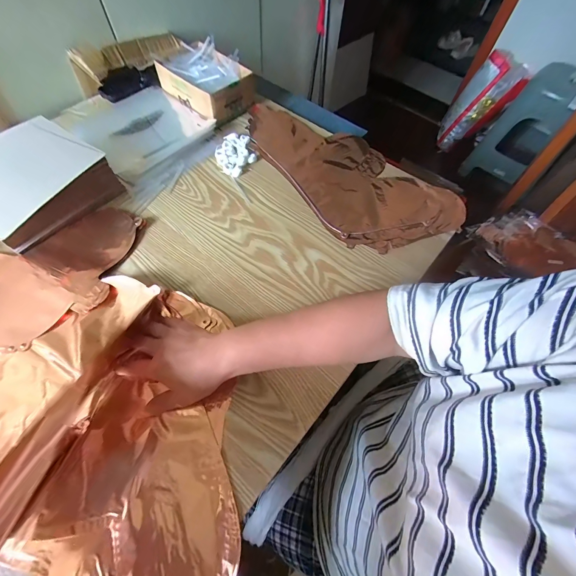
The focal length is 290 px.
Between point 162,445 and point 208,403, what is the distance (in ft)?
0.217

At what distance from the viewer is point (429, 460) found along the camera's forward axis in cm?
25.6

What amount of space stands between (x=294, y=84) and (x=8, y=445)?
146.0 centimetres

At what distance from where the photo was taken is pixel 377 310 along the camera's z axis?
31.6cm

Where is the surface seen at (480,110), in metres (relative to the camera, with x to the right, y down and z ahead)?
(1.423, -1.315, 2.167)

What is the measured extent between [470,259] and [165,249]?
0.858 m

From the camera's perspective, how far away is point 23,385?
368 millimetres

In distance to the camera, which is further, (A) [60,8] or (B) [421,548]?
(A) [60,8]

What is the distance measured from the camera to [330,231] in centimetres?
51.4

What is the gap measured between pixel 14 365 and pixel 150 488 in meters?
0.240

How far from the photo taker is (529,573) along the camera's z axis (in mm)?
157

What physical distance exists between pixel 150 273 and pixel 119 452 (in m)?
0.247

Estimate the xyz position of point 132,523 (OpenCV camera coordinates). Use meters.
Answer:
(-0.162, 0.245, 0.305)

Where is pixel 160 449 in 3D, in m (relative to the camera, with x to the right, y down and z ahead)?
(-0.148, 0.187, 0.340)

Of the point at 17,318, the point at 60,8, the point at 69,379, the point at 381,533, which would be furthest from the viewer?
the point at 60,8

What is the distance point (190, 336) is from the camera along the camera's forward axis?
0.343 m

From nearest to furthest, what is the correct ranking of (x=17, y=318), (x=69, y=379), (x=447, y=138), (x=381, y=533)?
(x=381, y=533), (x=69, y=379), (x=17, y=318), (x=447, y=138)

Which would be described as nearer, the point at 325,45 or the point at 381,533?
the point at 381,533

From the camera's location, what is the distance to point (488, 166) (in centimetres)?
212.4

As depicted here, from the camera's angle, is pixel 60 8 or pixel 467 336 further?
pixel 60 8

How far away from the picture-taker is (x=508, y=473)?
0.204m

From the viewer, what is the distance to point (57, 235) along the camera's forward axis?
1.559 ft

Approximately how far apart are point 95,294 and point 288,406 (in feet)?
1.022
